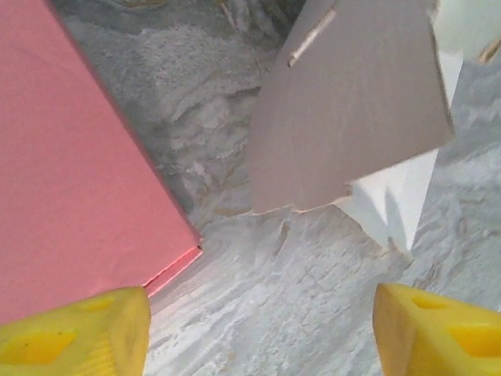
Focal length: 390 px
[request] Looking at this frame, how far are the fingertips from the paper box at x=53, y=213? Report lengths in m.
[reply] 0.122
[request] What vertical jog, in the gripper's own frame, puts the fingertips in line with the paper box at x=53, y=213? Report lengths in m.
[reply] down by 0.025
